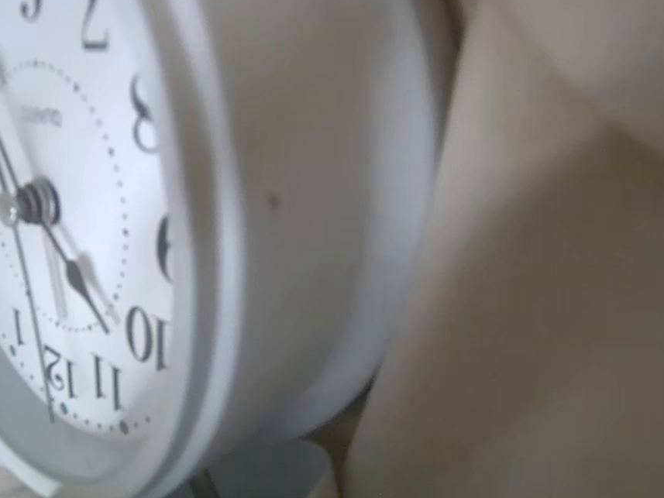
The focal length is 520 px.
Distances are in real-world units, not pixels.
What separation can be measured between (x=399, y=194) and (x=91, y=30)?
51 millimetres

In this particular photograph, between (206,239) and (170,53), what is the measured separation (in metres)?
0.018

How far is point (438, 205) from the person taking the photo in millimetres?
82

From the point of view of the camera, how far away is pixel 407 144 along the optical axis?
0.254ft

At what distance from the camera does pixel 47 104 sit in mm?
86

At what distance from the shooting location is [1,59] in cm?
9.1

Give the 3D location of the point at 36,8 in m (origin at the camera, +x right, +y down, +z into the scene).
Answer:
(-0.049, -0.038, 0.083)

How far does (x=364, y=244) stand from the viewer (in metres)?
0.078

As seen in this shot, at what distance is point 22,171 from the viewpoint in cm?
9.3

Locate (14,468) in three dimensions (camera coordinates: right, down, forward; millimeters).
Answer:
(-66, 43, 92)

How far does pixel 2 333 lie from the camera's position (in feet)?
0.354

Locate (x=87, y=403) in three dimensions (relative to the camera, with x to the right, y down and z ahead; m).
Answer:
(-0.048, 0.028, 0.093)

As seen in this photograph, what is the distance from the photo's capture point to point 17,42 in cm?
8.8

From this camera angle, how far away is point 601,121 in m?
0.073

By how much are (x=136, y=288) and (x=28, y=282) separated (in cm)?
3.8

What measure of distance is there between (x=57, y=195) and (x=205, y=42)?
0.050 m
